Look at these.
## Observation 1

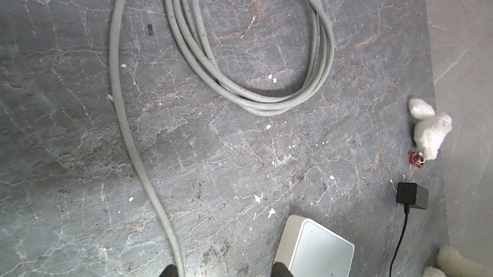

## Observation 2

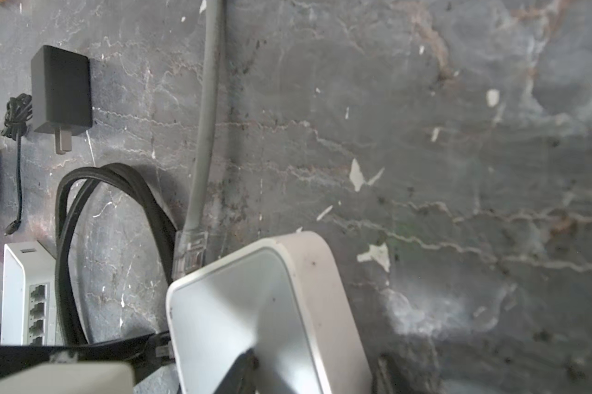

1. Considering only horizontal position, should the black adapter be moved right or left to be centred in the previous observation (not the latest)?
left
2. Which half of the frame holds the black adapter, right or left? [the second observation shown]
left
